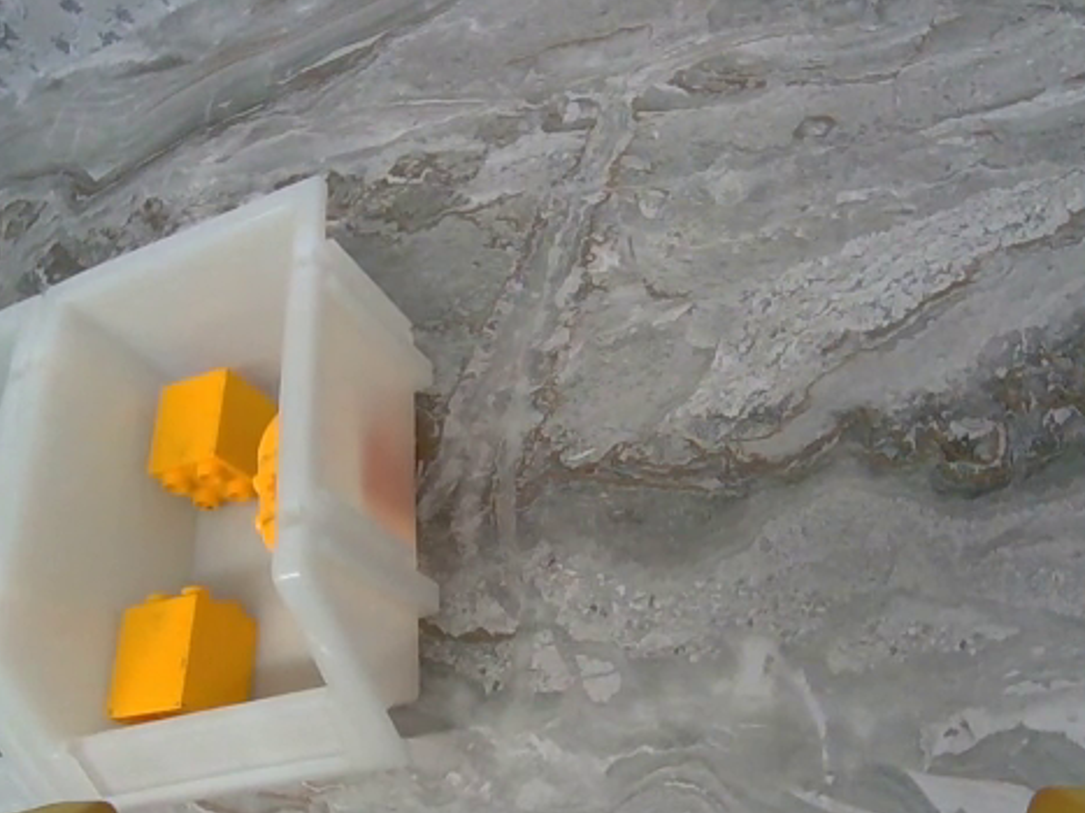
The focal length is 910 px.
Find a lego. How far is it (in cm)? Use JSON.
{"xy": [187, 646], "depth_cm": 29.1}
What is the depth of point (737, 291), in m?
0.306
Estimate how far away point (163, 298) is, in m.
0.320
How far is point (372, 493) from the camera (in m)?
0.284
